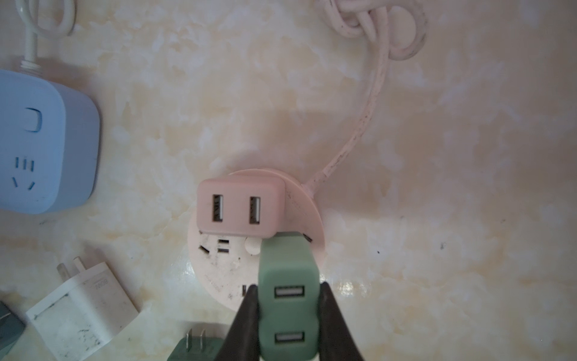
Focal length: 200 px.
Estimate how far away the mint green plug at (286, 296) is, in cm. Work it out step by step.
Real size: about 2.3 cm
Edges: (258, 296), (318, 296)
Size in pixels = 318 - 258 = 60 px
Distance from the camera = focal length * real size / size in pixels = 200 * 2.3 / 60 = 7.7 cm
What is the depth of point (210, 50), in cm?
16.6
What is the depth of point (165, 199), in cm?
17.8
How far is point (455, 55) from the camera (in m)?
0.153
